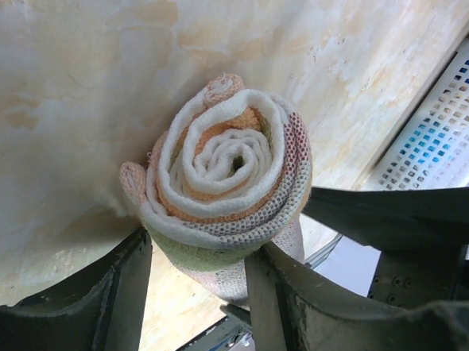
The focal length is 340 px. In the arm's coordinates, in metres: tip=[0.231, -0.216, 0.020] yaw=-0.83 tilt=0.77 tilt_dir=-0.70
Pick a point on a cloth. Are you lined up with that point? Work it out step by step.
Cloth: pixel (218, 194)
Going straight down, the gripper lands at: (169, 214)
Error right in the image ~ -0.008 m (measured in the arm's xy plane; from this camera angle, the point appears right of the landing spot)
Error up in the image ~ 0.044 m
Image right, in the arm's axes = (cos(yaw), sin(yaw)) = (cos(-0.83), sin(-0.83)) = (0.675, -0.738)
Image up, in the arm's axes = (-sin(yaw), cos(yaw)) = (0.738, 0.675)
Move = error right * image right + error up * image up = -0.008 * (0.675, -0.738) + 0.044 * (0.738, 0.675) = (0.027, 0.036) m
Target = tip + move = (0.231, -0.216) + (0.027, 0.036) = (0.258, -0.180) m
Length of the move = sqrt(0.027**2 + 0.036**2) = 0.045 m
Lined up (within 0.02 m)? 0.045 >= 0.02, so no
